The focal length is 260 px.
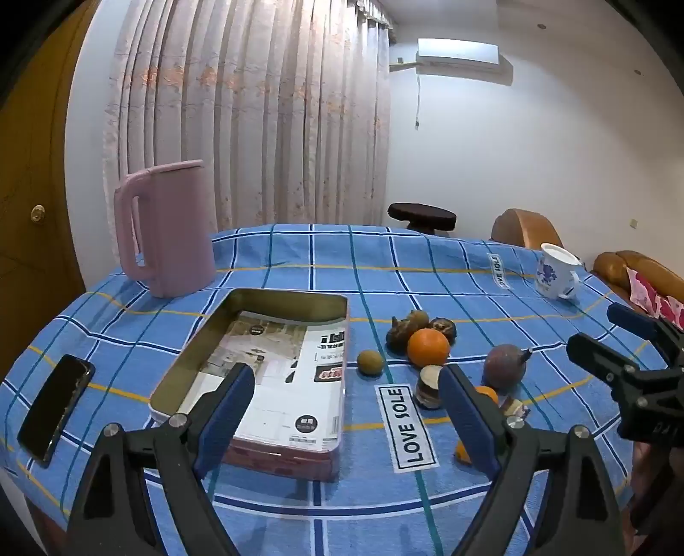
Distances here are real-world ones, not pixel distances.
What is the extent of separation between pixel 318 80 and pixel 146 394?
1757 millimetres

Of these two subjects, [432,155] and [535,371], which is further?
[432,155]

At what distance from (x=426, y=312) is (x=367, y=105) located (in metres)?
2.23

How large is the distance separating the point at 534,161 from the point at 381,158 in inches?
61.39

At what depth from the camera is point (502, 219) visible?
1690 millimetres

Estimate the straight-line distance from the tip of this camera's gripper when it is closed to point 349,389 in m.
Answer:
0.13

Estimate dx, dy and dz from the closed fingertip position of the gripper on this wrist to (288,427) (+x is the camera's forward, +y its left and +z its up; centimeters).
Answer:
(6.8, 4.7, -7.7)

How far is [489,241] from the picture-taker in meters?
0.54

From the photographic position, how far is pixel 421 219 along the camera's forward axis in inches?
81.77

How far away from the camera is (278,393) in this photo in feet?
0.76

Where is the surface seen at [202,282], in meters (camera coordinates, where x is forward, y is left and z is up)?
(0.403, 0.241, 0.021)

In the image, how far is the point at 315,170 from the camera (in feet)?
5.18

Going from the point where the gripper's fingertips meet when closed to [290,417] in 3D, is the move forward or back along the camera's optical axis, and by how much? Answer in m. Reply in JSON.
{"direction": "forward", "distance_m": 0.077}

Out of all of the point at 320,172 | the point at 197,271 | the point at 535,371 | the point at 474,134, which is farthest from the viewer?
the point at 474,134

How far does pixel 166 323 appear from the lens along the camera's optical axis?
30.2 centimetres

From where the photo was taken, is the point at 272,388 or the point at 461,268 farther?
the point at 461,268

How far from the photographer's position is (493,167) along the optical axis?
2.06 metres

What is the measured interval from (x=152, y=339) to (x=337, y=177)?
6.002 ft

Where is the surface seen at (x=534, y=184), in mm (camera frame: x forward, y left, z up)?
(1908, -1853, 1071)

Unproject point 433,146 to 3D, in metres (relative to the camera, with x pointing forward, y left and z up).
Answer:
(2.241, -0.895, 1.487)

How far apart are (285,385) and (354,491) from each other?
12.2 cm

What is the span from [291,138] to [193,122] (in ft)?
1.99

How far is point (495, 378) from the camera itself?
23.0cm

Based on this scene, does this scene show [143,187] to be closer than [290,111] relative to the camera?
Yes

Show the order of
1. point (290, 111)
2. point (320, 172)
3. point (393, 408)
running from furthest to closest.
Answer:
1. point (320, 172)
2. point (290, 111)
3. point (393, 408)

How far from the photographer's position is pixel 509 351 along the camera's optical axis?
23.0 cm

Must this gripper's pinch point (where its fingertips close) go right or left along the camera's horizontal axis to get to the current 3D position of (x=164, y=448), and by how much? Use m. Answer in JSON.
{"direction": "left", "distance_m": 0.051}
